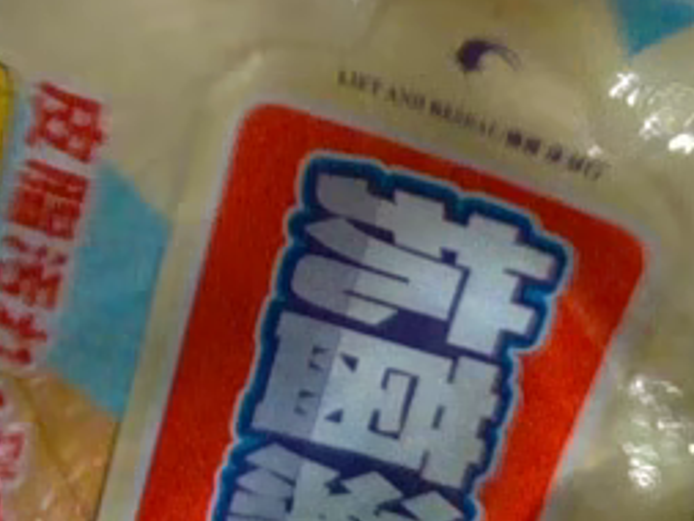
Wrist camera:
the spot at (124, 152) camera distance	101 mm
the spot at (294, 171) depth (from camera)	97 mm
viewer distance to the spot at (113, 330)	104 mm
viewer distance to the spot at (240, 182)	98 mm
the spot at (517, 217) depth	95 mm
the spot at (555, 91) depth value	93 mm
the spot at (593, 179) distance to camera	93 mm
